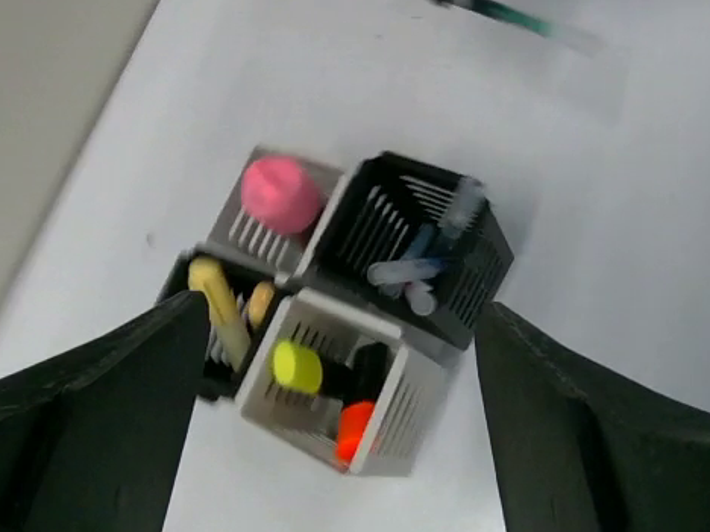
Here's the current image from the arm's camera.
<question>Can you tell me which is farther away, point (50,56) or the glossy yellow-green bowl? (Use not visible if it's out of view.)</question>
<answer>not visible</answer>
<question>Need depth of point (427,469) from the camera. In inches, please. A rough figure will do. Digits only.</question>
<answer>15</answer>
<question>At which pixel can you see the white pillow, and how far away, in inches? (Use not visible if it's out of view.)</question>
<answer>not visible</answer>
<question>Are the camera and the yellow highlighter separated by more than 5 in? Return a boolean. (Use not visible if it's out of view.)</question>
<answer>true</answer>
